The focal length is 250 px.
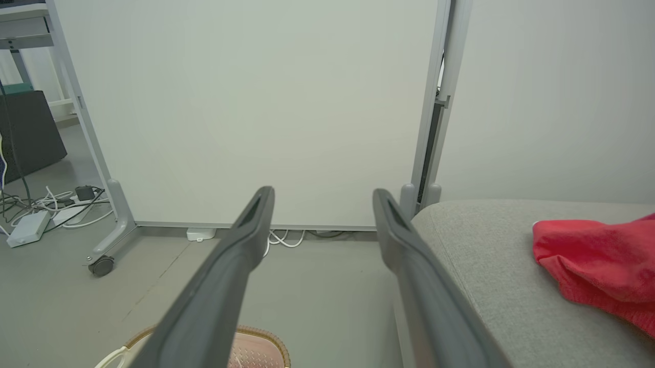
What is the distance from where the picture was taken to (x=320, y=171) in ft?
2.49

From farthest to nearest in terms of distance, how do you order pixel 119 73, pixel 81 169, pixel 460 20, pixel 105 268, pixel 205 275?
pixel 81 169
pixel 105 268
pixel 119 73
pixel 460 20
pixel 205 275

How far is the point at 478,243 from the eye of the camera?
349mm

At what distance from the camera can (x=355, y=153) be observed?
0.73 m

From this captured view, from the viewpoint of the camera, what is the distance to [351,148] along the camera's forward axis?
2.373ft

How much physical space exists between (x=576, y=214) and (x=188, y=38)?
88.7 centimetres

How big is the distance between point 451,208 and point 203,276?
1.517ft

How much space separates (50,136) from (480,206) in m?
2.54

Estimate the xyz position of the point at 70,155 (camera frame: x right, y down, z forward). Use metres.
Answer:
(-1.930, -0.211, 1.819)

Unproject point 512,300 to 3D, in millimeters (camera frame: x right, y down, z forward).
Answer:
(202, 127, 261)

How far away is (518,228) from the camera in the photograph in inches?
14.26

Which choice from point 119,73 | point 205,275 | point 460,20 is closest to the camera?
point 205,275

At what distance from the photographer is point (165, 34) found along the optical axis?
612 millimetres

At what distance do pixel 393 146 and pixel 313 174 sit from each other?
0.809ft

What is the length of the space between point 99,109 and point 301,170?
2.011 ft

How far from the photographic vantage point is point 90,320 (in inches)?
24.21

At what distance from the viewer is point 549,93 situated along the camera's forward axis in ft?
2.03

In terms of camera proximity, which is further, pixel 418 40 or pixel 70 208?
pixel 70 208

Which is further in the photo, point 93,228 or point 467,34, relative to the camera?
point 93,228

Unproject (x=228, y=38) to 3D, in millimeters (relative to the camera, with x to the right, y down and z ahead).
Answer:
(-238, -359, 611)

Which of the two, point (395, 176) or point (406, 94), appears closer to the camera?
point (406, 94)

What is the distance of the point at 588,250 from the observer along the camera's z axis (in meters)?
0.24

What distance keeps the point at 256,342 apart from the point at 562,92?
0.92 meters
